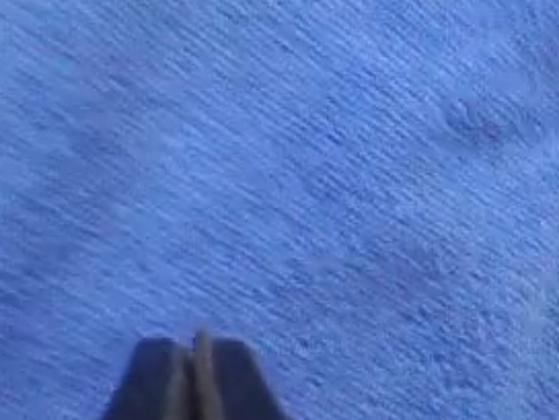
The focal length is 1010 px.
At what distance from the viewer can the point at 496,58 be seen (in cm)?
15.8

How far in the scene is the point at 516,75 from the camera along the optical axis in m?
0.160

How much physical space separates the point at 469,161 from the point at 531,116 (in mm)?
13

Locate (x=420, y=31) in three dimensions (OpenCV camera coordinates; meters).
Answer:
(0.021, -0.027, 0.152)

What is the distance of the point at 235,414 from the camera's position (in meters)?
0.097

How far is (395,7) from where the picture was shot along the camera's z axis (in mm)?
150

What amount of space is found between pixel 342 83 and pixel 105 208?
1.55 inches

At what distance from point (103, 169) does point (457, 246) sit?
0.056 meters

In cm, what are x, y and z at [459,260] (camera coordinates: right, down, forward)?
(2.7, 0.8, 16.0)

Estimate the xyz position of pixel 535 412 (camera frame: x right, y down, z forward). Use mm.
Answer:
(41, 32, 171)

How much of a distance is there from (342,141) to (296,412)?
1.59 inches

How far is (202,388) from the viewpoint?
102 mm

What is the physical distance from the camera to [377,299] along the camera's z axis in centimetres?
15.5

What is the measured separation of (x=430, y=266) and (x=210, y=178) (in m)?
0.038

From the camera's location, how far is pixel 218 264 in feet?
0.478

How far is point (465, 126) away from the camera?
0.518 feet

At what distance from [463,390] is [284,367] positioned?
3.0 centimetres

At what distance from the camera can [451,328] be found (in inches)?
6.33
